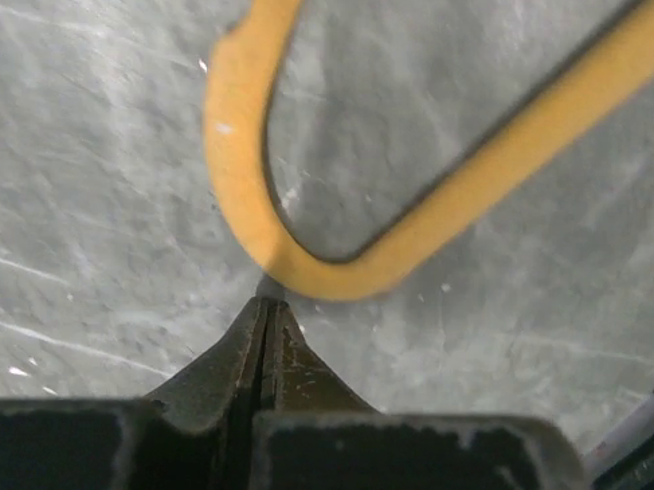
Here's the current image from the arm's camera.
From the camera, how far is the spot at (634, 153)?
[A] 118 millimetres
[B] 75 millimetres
[A] 118 millimetres
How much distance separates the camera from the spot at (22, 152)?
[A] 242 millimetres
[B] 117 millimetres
[B] 117 millimetres
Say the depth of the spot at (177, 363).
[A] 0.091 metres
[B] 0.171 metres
[B] 0.171 metres
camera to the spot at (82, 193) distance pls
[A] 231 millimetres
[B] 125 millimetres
[B] 125 millimetres
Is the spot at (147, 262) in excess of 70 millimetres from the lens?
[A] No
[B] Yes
[B] Yes
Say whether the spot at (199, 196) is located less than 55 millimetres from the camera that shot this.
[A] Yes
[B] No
[B] No
